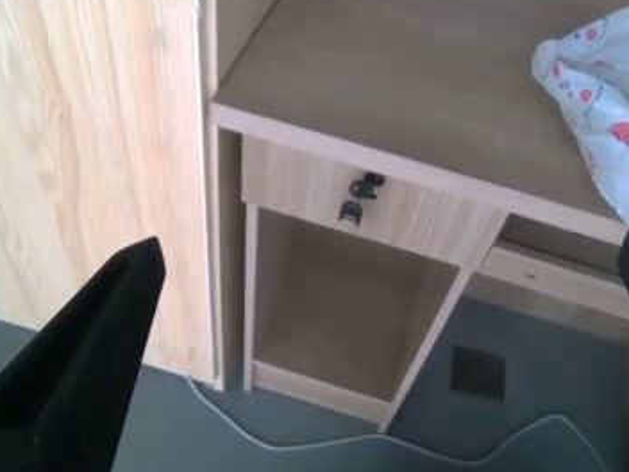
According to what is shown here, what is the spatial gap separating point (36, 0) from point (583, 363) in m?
1.168

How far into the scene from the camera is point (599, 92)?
538mm

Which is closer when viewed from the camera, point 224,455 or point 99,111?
point 99,111

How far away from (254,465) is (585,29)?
834mm

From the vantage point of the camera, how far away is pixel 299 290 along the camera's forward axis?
1.123m

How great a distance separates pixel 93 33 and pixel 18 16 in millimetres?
76

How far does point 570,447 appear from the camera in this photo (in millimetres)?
1093

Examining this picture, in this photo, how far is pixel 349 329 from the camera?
3.541 feet

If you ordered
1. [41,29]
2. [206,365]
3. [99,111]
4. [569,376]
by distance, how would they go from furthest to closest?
[569,376] → [206,365] → [99,111] → [41,29]

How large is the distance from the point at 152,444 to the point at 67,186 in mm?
512

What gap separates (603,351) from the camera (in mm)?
1247

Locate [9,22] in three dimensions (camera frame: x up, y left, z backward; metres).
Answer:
(0.203, 0.292, -0.584)

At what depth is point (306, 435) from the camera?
1.058m

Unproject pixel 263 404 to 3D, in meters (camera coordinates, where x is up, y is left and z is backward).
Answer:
(-0.319, 0.096, -1.088)

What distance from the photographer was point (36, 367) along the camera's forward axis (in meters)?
0.090

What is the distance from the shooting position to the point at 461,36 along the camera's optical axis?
725 millimetres

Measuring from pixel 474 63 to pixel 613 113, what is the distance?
20.5 cm

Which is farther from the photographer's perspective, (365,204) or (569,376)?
(569,376)

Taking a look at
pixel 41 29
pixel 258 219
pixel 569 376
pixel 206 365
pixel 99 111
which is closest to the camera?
pixel 41 29

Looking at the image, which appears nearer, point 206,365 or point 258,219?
point 258,219

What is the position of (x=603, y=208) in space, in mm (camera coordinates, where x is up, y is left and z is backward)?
(27, -282, -568)

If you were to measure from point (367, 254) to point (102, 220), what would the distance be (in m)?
0.579

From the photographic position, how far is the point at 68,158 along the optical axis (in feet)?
2.295
